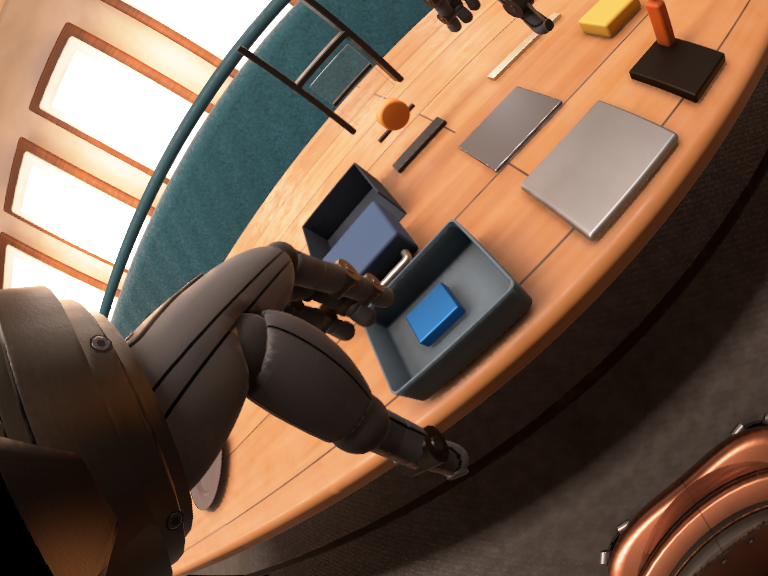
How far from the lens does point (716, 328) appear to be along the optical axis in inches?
25.33

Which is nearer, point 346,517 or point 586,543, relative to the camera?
point 586,543

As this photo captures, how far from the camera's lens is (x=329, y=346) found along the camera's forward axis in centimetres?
8.5

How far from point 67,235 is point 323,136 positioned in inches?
98.77

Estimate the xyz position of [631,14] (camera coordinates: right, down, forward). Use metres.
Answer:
(0.374, -0.414, 0.314)

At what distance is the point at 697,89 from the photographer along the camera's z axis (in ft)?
0.727

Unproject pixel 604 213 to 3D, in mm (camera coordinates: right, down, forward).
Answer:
(209, -71, 279)

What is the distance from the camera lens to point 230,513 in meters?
0.547

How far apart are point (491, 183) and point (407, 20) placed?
165.4cm

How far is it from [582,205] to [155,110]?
2.455 m

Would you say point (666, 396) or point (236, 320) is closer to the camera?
point (236, 320)

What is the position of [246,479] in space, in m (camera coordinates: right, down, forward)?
(-0.257, 0.357, 0.548)

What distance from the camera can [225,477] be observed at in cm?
60.7

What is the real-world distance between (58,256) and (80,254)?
0.833ft

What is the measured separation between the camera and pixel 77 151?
1740 mm

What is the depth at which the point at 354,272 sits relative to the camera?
0.508 ft

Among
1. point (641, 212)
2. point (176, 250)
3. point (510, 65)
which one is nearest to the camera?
point (641, 212)

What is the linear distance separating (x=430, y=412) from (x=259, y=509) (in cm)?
38.6

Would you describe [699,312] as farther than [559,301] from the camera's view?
Yes

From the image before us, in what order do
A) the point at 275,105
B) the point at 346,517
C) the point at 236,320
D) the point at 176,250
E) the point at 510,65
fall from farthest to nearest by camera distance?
the point at 176,250 → the point at 275,105 → the point at 346,517 → the point at 510,65 → the point at 236,320

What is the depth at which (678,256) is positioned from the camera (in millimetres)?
789

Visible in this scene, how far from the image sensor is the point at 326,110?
45.6 cm

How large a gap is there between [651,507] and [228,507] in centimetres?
86.4
